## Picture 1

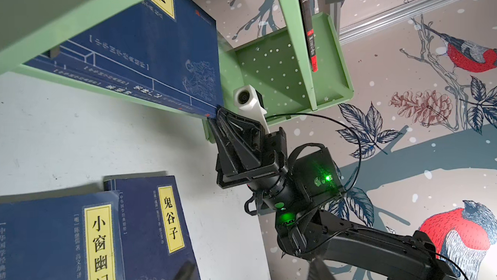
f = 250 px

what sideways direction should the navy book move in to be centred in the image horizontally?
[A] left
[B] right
[B] right
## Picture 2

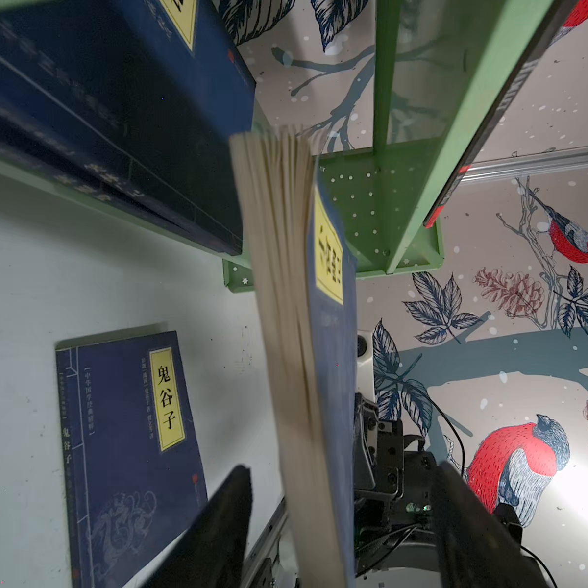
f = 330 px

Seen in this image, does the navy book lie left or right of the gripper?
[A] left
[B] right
[A] left
